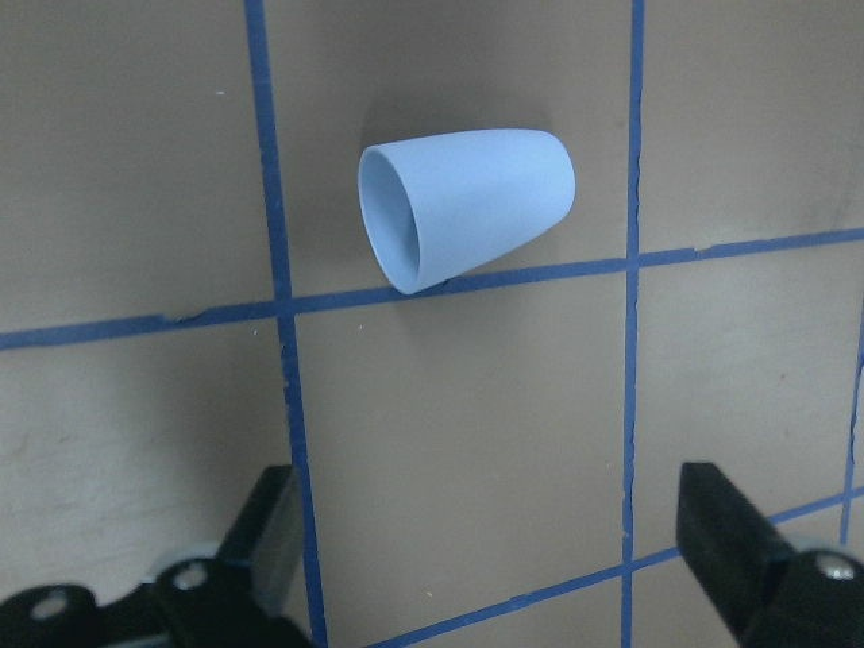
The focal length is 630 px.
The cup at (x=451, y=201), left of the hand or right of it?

left

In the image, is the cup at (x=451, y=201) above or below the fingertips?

above

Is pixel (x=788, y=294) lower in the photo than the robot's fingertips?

no

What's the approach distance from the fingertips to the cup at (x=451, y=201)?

roughly 164 mm

